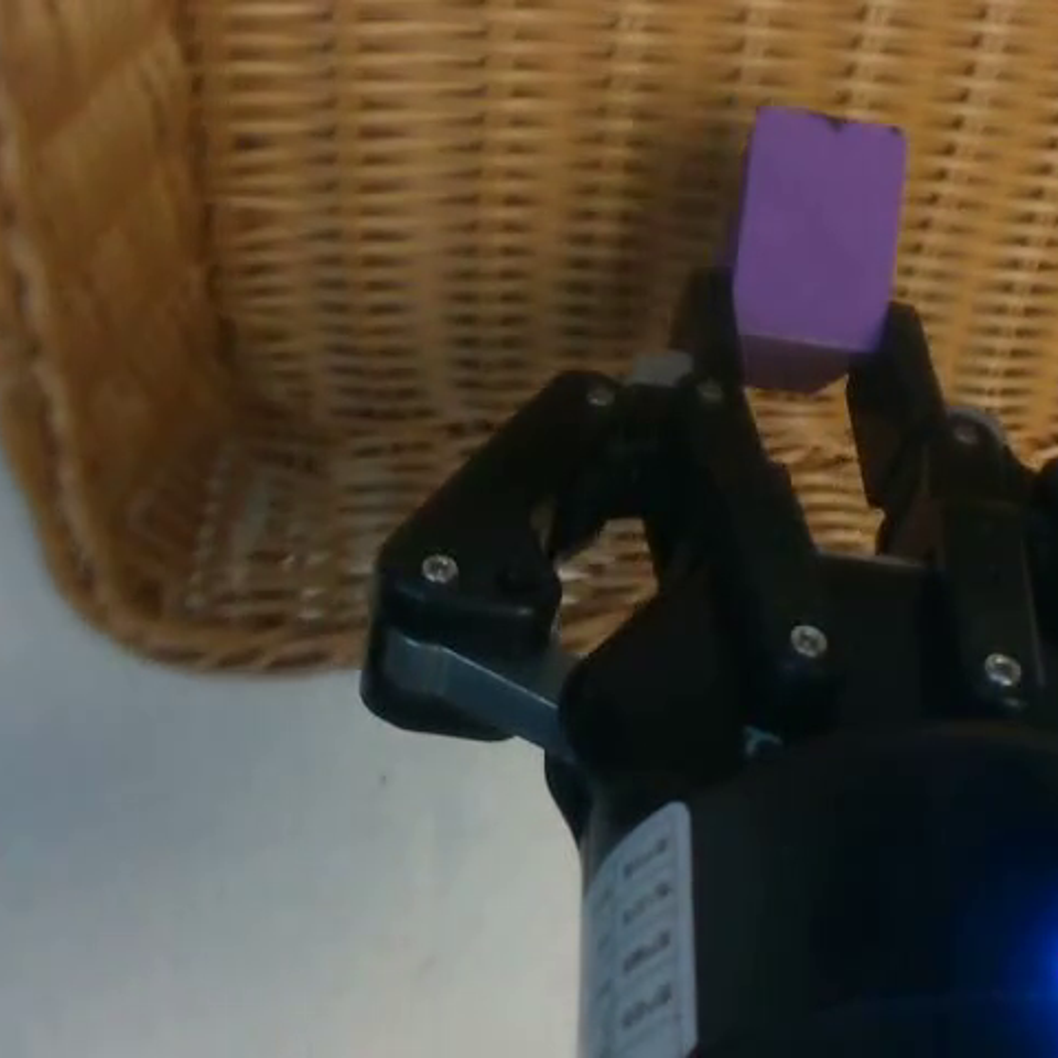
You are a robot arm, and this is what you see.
The length of the purple block is about 5 cm.
Of the two, the basket and the purple block, the one nearest the camera is the purple block.
The purple block is approximately 3 cm in width.
The distance separating the purple block at (x=818, y=247) and the basket at (x=446, y=243) is roughly 9 cm.
